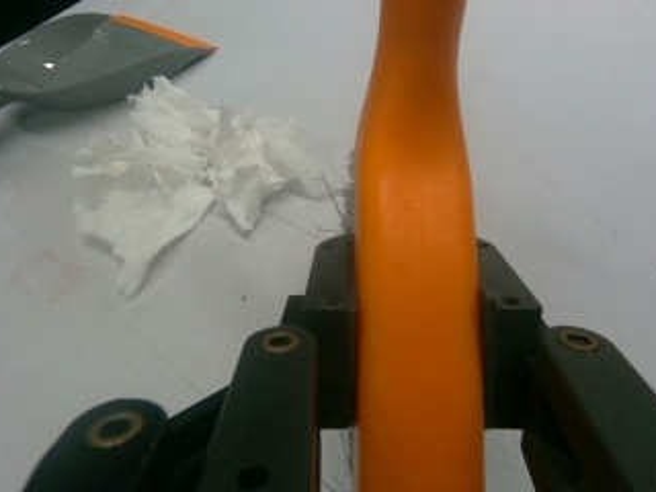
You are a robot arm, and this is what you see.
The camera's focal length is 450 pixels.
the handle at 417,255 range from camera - 3.2 in
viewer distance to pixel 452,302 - 3.1 in
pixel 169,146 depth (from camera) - 11.0 in
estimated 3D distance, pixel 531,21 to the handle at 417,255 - 12.1 in
